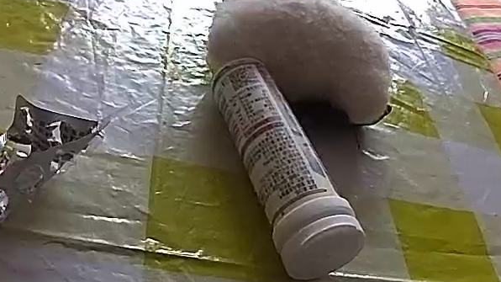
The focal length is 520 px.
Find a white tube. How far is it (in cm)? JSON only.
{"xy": [313, 225], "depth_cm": 17.2}
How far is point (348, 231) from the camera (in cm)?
17.2
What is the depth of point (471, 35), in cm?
42.5
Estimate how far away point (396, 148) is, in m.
0.264
